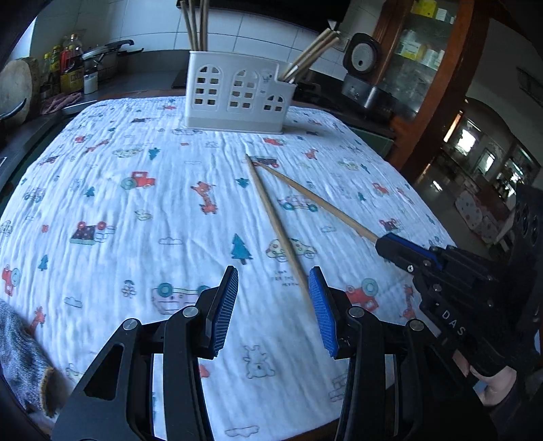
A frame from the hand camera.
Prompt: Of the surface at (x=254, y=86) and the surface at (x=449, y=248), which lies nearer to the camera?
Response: The surface at (x=449, y=248)

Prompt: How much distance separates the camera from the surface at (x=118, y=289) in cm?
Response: 12.5 cm

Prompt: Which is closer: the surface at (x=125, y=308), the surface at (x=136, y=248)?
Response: The surface at (x=125, y=308)

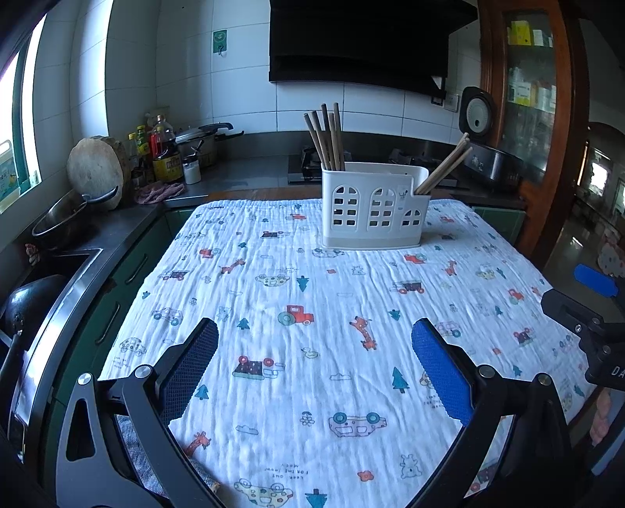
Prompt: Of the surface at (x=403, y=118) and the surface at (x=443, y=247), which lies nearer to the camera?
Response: The surface at (x=443, y=247)

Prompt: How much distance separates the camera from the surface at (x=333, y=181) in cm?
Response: 36.0 cm

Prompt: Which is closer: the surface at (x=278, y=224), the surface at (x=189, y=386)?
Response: The surface at (x=189, y=386)

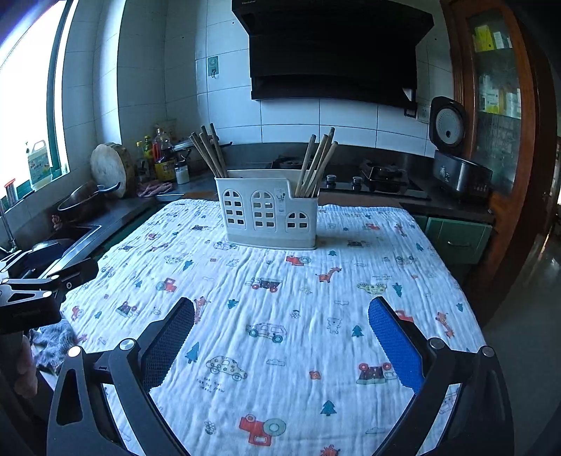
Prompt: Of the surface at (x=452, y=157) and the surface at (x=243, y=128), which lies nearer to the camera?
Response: The surface at (x=452, y=157)

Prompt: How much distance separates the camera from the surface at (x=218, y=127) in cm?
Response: 114.2 cm

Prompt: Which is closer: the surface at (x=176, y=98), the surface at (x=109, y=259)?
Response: The surface at (x=109, y=259)

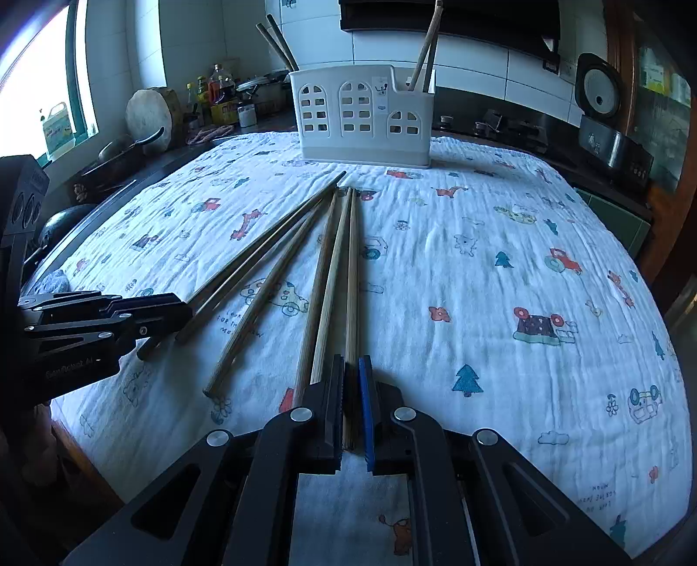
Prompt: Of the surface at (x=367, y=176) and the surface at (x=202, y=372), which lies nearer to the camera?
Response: The surface at (x=202, y=372)

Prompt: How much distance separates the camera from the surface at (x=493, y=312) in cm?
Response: 14.8 cm

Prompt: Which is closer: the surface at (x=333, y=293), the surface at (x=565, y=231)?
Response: The surface at (x=333, y=293)

